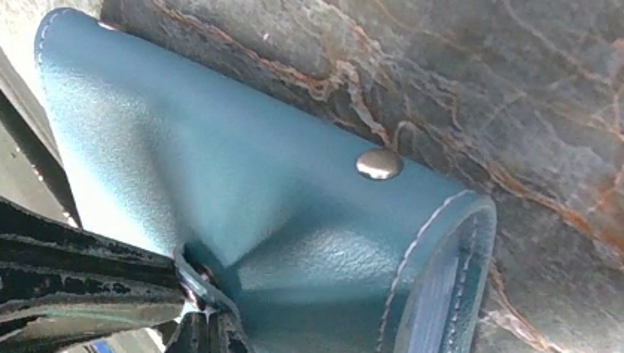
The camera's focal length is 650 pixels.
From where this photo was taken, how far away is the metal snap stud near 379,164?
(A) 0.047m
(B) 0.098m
B

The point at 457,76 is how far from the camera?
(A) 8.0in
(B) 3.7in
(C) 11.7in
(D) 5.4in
B

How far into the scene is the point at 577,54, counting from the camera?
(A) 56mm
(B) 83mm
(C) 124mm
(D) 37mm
B

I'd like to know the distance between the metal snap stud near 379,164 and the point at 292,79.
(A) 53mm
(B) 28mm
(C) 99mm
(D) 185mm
B

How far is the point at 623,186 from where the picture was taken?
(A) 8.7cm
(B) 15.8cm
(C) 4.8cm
A

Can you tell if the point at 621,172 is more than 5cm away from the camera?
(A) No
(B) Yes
B

